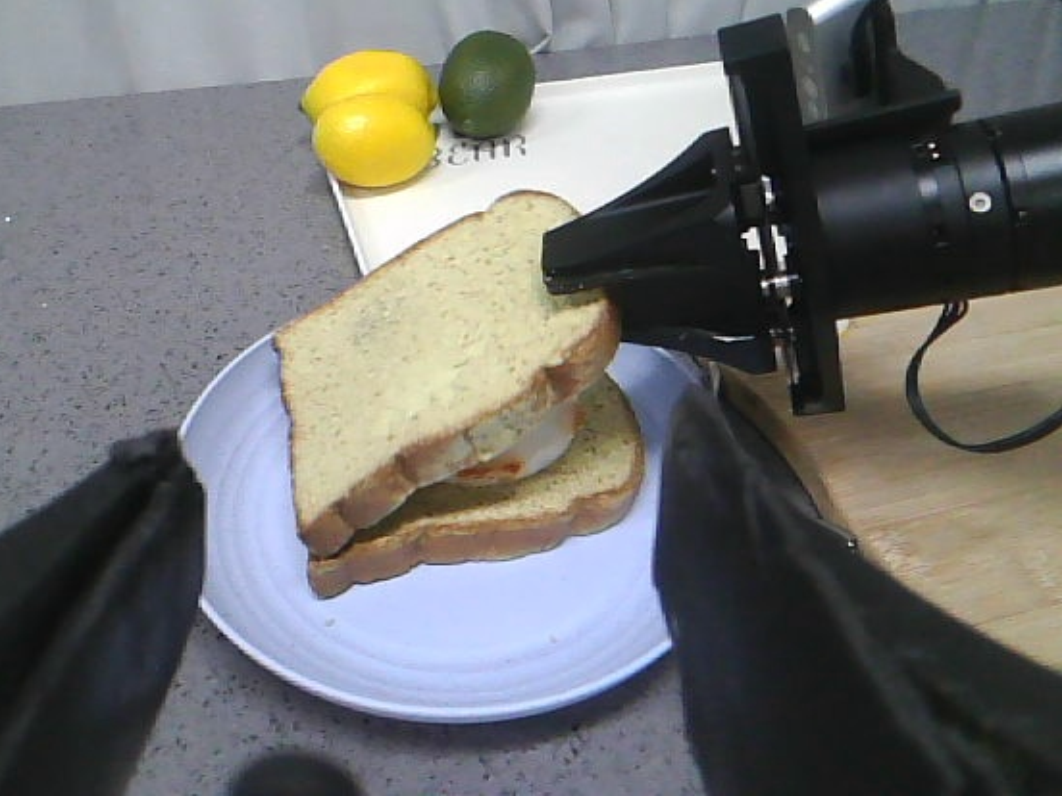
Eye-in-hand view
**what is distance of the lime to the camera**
62.2 cm.

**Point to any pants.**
Pants not visible.

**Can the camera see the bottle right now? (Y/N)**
N.

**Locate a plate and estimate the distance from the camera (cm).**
x=408, y=623, 34.0 cm

